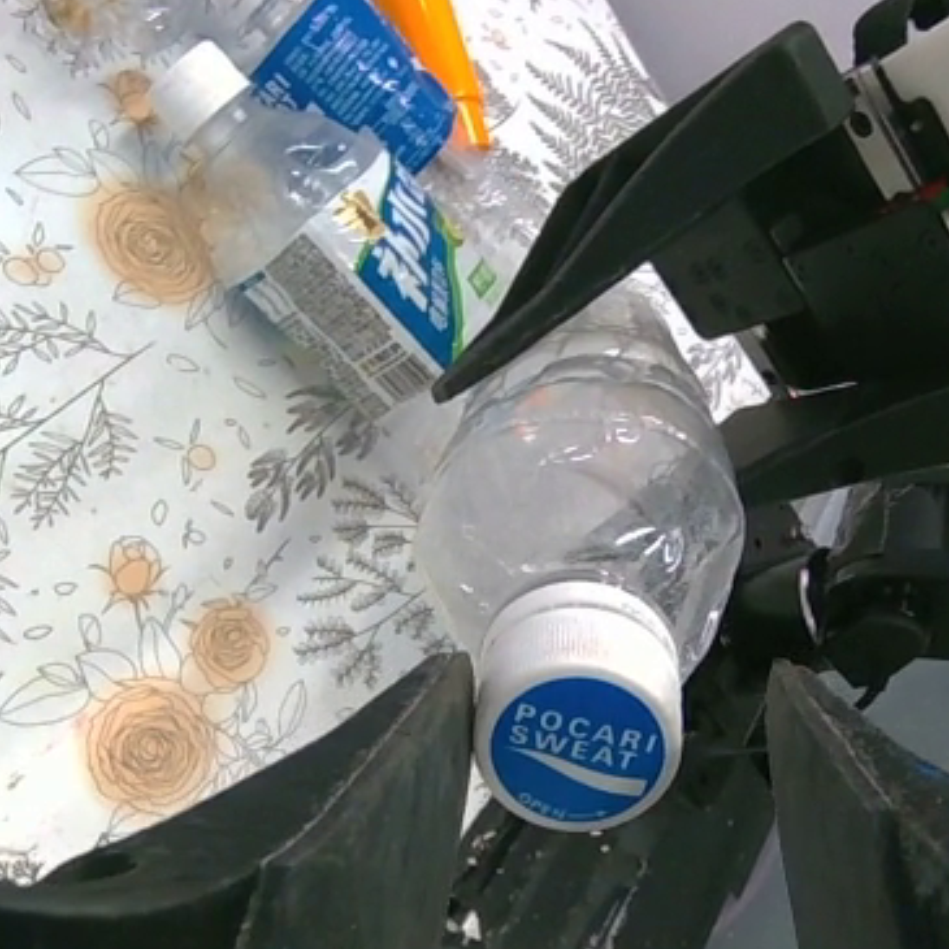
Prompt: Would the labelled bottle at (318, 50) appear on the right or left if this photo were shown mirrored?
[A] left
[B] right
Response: B

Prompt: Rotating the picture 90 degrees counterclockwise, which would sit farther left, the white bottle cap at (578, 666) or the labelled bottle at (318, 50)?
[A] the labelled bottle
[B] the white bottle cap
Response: A

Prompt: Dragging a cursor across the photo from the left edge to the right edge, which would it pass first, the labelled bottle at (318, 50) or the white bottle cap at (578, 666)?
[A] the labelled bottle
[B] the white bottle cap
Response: A

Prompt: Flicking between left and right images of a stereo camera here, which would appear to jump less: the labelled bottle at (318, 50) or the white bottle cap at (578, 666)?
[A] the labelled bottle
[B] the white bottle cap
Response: A

